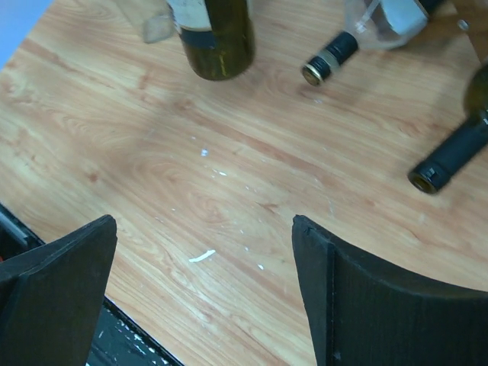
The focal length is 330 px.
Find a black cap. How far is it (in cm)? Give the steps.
Location: (341, 47)
Endpoints: (306, 79), (353, 37)
Apparent size = √((353 − 306)² + (79 − 37)²) = 63 px
Actual size ≈ 6.2 cm
Depth = focal length × actual size ÷ apparent size = 330 × 6.2 ÷ 63 = 32.5 cm
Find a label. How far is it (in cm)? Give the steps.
Location: (198, 30)
Endpoints: (175, 28), (209, 18)
Apparent size = √((209 − 175)² + (28 − 18)²) = 35 px
Actual size ≈ 3.2 cm
Depth = focal length × actual size ÷ apparent size = 330 × 3.2 ÷ 35 = 30.2 cm
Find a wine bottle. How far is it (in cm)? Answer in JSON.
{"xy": [384, 22], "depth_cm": 33.4}
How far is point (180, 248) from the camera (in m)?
0.41
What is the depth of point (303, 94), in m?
0.43
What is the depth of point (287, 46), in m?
0.46
